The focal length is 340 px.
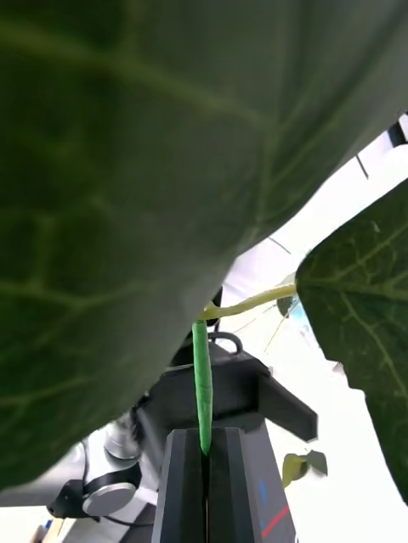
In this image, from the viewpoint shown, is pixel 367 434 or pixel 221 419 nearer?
pixel 221 419

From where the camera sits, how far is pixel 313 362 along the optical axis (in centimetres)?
66.0

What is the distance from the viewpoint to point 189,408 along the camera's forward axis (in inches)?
9.72

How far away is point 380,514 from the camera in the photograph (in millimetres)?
433

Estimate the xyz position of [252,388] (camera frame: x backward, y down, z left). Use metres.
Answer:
(-0.261, 0.091, -0.041)

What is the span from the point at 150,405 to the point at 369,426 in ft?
1.423

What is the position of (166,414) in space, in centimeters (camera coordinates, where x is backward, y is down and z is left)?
(-24.3, 10.4, 2.4)

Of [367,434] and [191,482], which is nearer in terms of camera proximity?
[191,482]

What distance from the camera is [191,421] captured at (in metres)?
0.249

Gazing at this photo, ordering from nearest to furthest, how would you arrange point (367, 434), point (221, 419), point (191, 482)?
1. point (191, 482)
2. point (221, 419)
3. point (367, 434)

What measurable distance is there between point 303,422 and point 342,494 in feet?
1.281

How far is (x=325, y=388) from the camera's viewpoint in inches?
25.59

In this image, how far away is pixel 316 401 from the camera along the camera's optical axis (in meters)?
0.655

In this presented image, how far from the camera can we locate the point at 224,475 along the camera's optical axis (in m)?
0.088

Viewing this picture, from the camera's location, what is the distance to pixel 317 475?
0.559 metres

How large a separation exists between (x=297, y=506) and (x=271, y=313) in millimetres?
406

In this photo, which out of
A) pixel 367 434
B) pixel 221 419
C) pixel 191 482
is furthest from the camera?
pixel 367 434

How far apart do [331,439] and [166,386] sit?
0.464 meters

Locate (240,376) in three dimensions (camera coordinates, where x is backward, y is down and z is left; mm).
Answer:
(-258, 80, -32)

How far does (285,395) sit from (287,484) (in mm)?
469

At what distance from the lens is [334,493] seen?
0.511 meters

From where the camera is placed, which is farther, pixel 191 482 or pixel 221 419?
pixel 221 419

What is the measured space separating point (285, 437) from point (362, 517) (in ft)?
0.774
